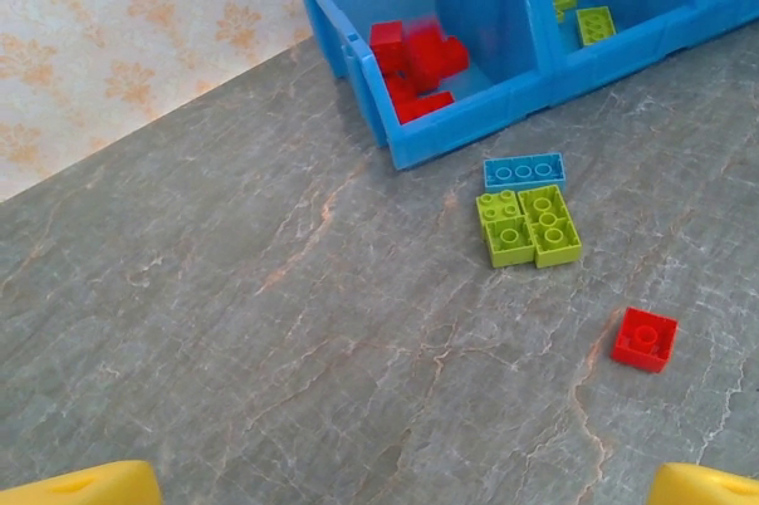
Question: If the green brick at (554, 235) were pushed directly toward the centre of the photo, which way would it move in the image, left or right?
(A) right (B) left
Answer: (B)

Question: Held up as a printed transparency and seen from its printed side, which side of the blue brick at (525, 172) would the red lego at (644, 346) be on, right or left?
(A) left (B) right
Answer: (B)

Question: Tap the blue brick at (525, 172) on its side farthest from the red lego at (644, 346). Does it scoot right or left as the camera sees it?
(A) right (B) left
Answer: (A)

